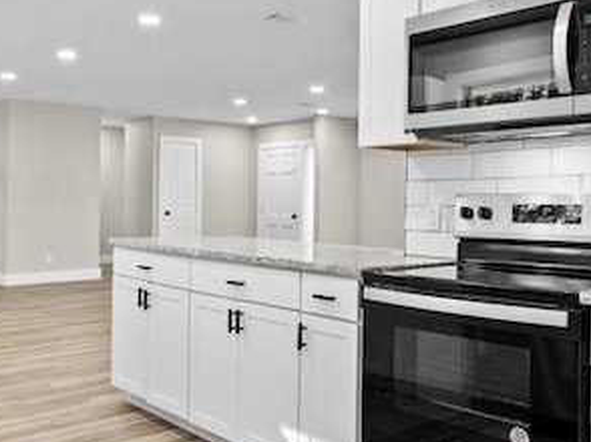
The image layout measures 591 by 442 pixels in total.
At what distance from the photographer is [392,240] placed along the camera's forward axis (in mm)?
8608

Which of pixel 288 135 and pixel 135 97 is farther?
pixel 288 135

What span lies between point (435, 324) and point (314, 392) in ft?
2.14

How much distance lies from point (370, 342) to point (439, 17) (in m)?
1.17

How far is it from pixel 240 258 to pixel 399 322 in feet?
2.80

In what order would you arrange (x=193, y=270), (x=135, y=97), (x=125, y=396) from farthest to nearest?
(x=135, y=97)
(x=125, y=396)
(x=193, y=270)

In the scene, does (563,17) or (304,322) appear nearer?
(563,17)

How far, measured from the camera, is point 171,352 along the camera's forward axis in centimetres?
340

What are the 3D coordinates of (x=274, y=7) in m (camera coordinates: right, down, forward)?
(-0.16, -1.49, 4.91)

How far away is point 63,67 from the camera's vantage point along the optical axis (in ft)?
22.3

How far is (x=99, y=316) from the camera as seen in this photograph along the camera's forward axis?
6.59 meters

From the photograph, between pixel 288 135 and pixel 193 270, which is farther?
pixel 288 135

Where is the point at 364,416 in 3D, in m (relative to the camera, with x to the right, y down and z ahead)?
(0.23, 0.67, 2.44)

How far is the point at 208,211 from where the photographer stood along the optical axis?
11.5 meters

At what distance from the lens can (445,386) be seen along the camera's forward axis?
2199 mm

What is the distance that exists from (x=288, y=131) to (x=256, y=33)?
19.9 ft

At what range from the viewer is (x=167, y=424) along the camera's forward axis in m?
3.54

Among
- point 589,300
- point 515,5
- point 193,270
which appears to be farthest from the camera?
point 193,270

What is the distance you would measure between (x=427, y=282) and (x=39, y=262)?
7.83 metres

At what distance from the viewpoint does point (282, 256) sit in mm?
2875

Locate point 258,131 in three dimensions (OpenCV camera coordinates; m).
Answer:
(-0.67, -1.55, 12.19)

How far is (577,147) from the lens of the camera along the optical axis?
2570 millimetres

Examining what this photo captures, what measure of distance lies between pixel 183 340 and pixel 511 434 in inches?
67.2
